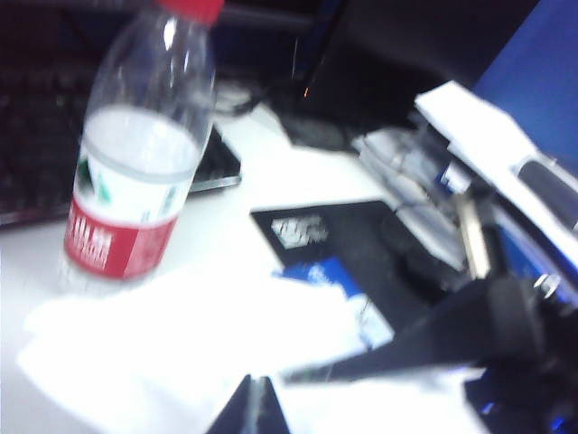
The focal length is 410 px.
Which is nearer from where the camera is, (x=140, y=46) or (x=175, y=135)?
(x=140, y=46)

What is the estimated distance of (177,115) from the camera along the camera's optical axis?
0.200m

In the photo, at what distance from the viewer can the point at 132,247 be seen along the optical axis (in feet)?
0.809

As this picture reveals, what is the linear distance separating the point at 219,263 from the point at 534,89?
1.993ft

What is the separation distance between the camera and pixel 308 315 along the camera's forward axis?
0.294 m

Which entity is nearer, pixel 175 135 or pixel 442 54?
pixel 175 135

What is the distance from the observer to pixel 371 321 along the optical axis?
31.2cm

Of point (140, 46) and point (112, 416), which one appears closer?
point (140, 46)

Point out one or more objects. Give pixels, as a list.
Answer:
- red-labelled water bottle [135,153]

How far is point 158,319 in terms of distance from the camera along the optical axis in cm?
29.8

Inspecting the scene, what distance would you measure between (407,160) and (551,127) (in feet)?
0.840

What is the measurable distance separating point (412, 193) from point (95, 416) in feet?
1.567

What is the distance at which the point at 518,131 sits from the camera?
2.174 ft

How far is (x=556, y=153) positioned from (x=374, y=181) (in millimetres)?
312

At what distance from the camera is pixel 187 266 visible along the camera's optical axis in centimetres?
34.5

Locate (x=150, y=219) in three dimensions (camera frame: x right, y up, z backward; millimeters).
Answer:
(-84, -1, -236)

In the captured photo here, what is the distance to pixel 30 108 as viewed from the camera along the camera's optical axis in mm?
320

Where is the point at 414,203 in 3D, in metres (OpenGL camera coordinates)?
(0.168, 0.020, -0.587)
